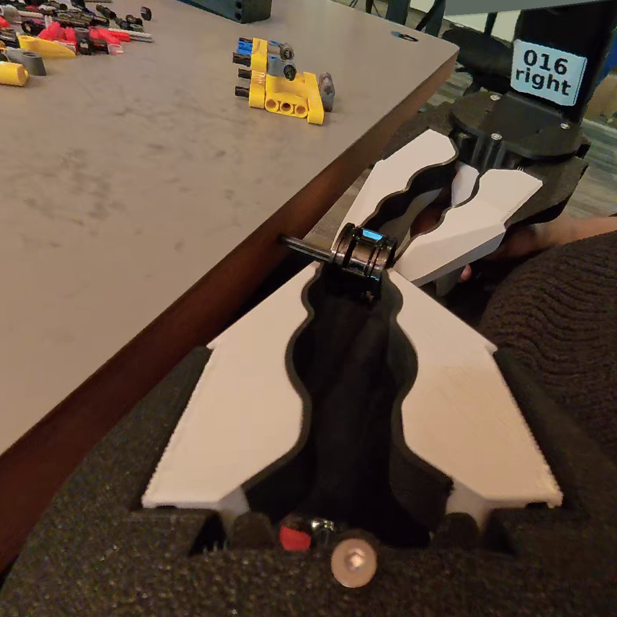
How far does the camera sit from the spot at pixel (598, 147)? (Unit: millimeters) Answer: 2920 millimeters
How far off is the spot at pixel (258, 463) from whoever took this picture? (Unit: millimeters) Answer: 70 millimeters
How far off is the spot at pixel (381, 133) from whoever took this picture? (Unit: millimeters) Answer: 261 millimeters
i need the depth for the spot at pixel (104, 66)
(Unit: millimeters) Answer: 227 millimeters
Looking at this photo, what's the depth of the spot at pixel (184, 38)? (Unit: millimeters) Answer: 290 millimeters
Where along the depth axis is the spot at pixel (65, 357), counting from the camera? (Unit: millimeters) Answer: 98 millimeters
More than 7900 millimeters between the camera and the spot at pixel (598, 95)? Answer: nope
